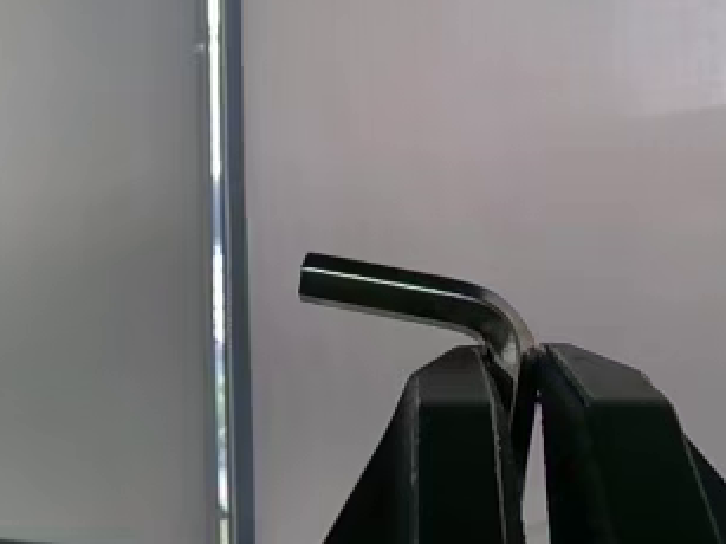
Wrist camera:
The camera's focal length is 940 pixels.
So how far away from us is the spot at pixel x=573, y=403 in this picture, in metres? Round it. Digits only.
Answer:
0.08
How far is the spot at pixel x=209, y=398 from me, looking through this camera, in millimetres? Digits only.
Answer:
753
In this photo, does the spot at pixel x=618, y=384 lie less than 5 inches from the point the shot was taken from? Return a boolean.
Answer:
True
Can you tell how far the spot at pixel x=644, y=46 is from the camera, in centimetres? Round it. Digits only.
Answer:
58
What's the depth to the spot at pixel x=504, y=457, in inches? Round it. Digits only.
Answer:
3
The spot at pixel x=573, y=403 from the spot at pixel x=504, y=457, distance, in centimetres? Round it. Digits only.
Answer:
1
